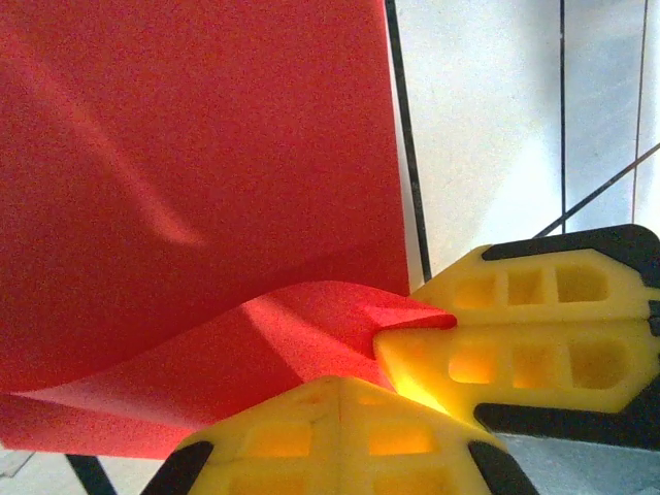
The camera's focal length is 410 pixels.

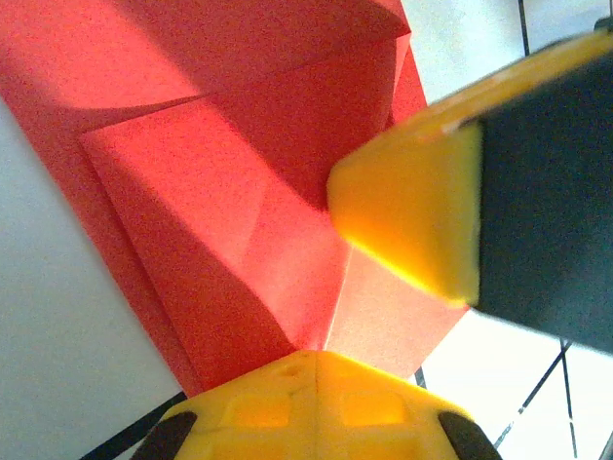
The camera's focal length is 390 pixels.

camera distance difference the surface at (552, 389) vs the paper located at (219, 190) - 109 millimeters
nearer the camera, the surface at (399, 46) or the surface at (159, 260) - The surface at (159, 260)
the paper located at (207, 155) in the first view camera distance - 81 millimeters
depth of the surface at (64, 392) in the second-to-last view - 69 millimeters
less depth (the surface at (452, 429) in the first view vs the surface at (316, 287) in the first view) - The surface at (452, 429) in the first view
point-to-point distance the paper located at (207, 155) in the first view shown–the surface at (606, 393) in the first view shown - 90 millimeters
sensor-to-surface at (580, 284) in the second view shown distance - 64 millimeters
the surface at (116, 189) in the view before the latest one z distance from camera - 71 millimeters
